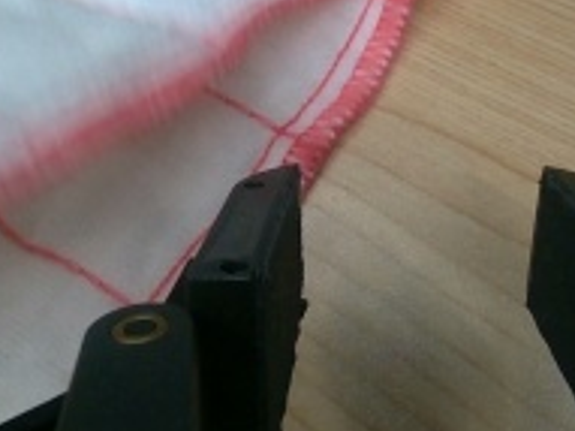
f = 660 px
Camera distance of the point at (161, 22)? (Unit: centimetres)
Looks like 14.9cm.
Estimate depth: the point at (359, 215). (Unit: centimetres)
Roughly 13.2cm.
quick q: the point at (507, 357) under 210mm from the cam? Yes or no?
Yes.
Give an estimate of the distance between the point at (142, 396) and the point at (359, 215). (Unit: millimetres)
About 79mm apart.
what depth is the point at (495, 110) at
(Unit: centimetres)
14.2cm.
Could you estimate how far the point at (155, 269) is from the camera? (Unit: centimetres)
12.9cm.
